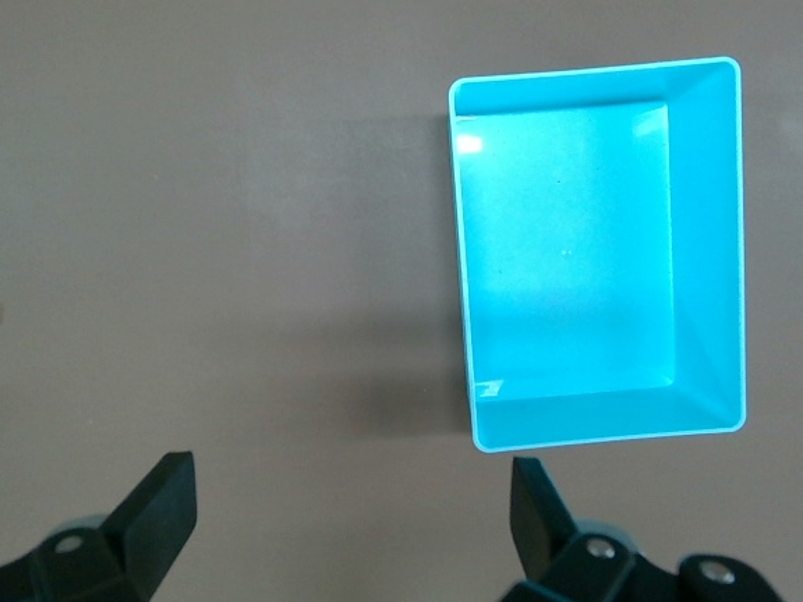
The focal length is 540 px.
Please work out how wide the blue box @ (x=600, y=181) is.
It's about 250 mm across.
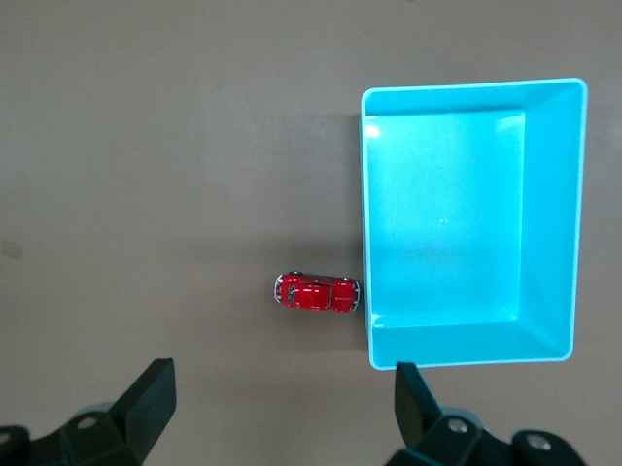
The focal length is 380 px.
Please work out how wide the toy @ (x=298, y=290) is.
It's about 46 mm across.
